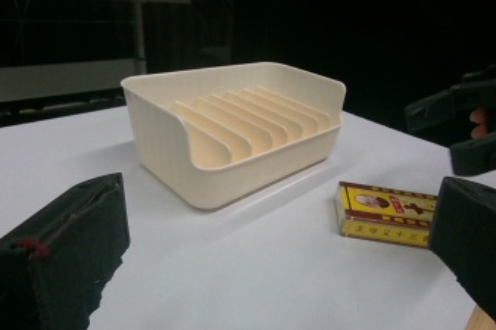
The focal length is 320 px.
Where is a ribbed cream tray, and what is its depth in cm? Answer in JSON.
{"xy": [236, 124], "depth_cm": 33.9}
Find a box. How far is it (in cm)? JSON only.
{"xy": [384, 214], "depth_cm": 28.2}
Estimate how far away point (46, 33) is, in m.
1.580
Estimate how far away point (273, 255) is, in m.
0.260
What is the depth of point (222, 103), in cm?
38.0
